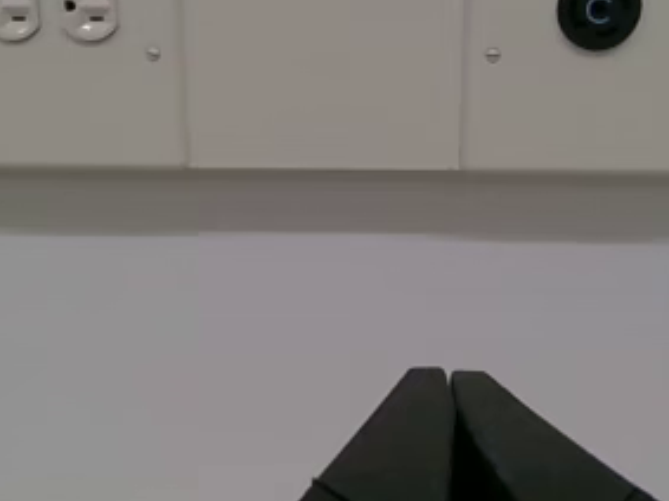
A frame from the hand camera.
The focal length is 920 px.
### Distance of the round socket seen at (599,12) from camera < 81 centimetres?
yes

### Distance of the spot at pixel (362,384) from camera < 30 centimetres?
no

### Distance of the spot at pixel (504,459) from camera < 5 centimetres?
no

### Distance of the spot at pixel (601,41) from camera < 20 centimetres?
no

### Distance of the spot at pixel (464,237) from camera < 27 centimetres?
no

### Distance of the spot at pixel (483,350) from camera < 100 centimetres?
yes

